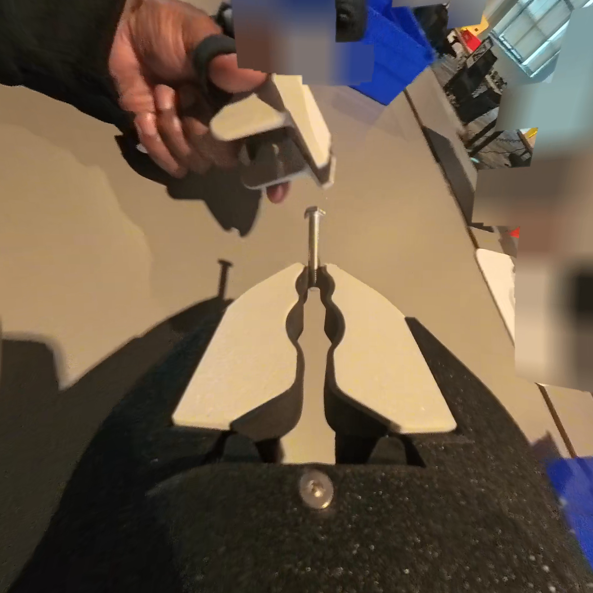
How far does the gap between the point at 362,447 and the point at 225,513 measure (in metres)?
0.209

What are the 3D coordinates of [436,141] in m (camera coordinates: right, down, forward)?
(0.306, -0.337, 0.593)

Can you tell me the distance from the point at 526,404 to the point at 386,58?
0.547 m

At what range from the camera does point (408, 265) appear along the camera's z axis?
14.26 inches

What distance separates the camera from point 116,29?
0.611ft

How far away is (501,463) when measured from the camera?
2.15 inches

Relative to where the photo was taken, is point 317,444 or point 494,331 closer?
point 317,444

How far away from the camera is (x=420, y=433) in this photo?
0.061 metres

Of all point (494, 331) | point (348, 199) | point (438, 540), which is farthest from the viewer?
point (494, 331)

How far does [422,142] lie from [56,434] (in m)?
0.663

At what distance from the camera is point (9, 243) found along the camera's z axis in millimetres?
177

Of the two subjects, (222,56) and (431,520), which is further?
(222,56)

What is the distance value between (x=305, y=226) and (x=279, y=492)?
10.70 inches

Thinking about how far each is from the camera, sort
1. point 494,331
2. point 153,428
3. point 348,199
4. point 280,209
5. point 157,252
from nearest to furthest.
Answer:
point 153,428 < point 157,252 < point 280,209 < point 348,199 < point 494,331

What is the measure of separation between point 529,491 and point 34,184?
0.900 feet

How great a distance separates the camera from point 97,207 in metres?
0.208

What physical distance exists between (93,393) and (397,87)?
603 millimetres

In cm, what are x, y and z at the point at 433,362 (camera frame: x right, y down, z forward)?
(3.7, 1.7, 7.5)

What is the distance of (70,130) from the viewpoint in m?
0.220

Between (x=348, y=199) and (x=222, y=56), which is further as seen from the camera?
(x=348, y=199)

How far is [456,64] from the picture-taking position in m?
4.417

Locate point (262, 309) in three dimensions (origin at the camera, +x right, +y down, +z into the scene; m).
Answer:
(-0.010, 0.004, 0.095)

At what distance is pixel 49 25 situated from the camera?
0.183 metres
